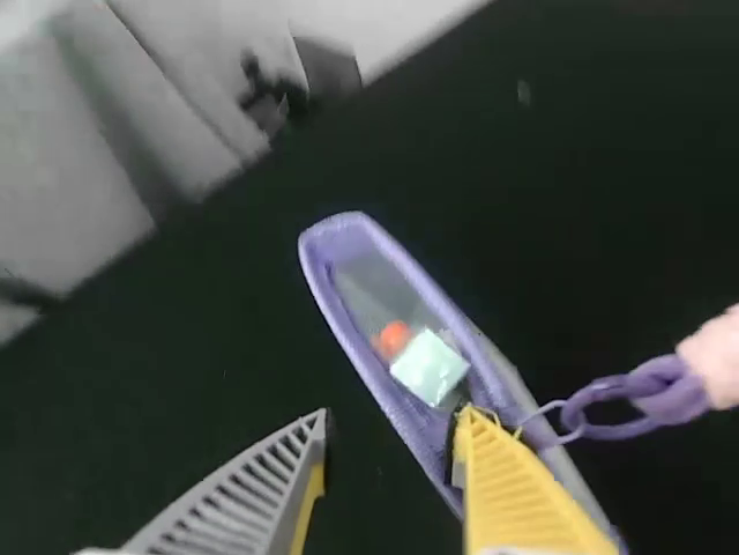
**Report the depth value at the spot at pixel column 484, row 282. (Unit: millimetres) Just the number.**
389

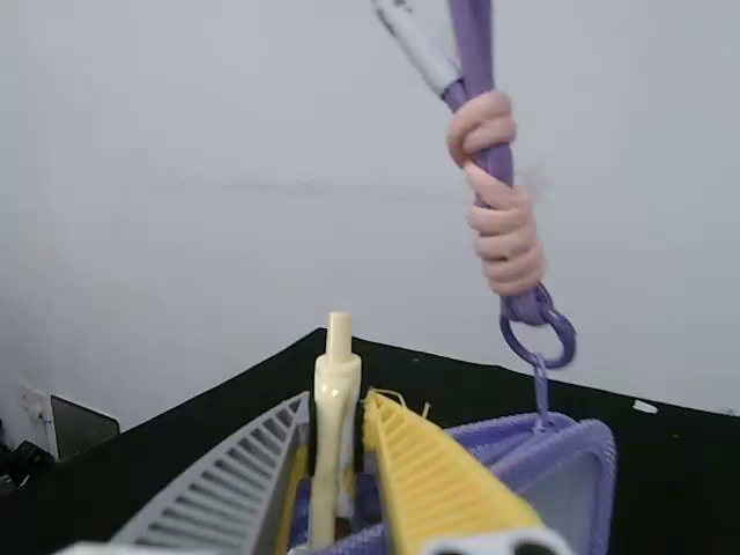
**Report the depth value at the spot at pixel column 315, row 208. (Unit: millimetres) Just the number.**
834

